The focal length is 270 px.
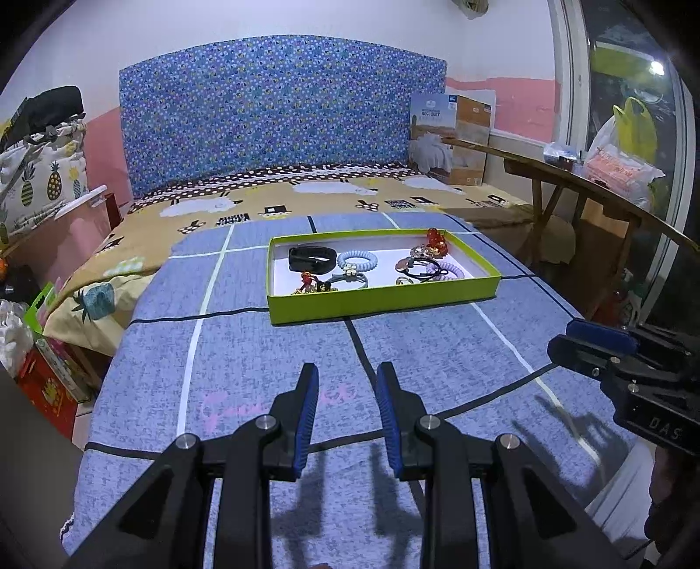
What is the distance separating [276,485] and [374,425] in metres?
0.080

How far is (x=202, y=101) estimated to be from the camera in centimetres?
95.7

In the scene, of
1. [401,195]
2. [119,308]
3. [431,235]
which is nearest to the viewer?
[431,235]

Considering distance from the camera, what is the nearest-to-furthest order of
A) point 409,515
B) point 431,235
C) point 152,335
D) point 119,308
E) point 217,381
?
point 409,515 < point 217,381 < point 152,335 < point 431,235 < point 119,308

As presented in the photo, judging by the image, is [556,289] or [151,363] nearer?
[151,363]

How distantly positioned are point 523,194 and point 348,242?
4.308ft

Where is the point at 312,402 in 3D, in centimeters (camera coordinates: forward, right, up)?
(10.2, -1.3, -4.1)

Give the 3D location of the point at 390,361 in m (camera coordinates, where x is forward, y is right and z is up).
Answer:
(0.229, 0.038, -0.052)

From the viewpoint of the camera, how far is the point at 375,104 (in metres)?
1.267

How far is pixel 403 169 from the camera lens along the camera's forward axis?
1.472m

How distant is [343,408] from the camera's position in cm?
18.8

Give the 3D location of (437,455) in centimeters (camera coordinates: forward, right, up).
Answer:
(6.2, 2.5, -4.2)

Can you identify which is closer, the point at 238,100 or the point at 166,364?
the point at 166,364

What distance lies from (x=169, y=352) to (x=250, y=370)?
0.091 meters

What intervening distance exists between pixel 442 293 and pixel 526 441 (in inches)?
7.15

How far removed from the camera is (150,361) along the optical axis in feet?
0.675

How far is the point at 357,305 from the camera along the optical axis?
0.886 feet

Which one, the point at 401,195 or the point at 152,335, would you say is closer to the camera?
the point at 152,335

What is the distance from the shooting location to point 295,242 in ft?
1.226

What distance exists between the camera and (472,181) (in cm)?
131.0

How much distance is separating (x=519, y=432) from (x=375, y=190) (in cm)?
105.7

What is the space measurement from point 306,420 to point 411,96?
182.2 centimetres

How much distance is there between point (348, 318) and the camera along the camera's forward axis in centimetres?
27.5
